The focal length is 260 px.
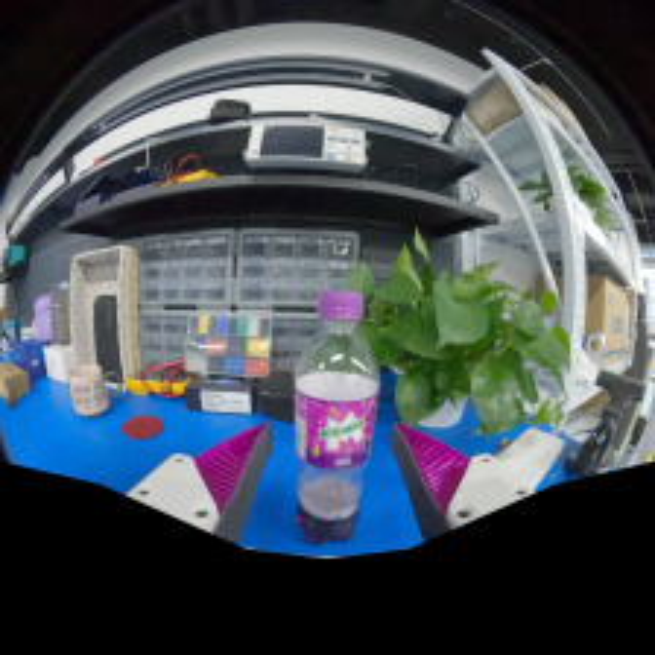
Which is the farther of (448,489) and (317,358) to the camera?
(317,358)

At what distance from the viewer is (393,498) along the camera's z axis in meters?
0.251

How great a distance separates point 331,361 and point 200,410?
0.414 meters

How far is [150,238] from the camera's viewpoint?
50.2 cm

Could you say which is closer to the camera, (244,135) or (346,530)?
(346,530)

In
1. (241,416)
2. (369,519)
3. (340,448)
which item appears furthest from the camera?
(241,416)

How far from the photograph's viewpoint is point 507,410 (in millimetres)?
209

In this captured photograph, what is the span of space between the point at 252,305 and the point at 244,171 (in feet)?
1.499

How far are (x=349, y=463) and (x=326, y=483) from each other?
0.027 meters

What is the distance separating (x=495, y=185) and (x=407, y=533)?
1.186m

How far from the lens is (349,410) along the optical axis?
153 mm

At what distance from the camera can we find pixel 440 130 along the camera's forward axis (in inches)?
28.09

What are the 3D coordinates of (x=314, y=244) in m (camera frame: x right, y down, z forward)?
(-0.032, -0.185, 0.555)

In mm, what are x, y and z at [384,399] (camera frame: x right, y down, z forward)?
(130, 169, 571)

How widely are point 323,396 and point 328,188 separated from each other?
40.1 cm

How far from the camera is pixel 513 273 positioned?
0.806 m

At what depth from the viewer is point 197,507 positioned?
59 millimetres

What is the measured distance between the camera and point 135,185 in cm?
52.1

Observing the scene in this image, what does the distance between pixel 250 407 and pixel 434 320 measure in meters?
0.367

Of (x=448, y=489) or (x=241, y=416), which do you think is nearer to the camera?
(x=448, y=489)

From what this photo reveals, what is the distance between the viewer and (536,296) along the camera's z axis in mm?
828

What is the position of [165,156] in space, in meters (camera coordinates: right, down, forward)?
(-0.489, -0.510, 0.508)

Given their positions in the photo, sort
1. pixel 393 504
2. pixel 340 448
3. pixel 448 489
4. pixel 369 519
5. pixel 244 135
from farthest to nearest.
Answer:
pixel 244 135
pixel 393 504
pixel 369 519
pixel 340 448
pixel 448 489
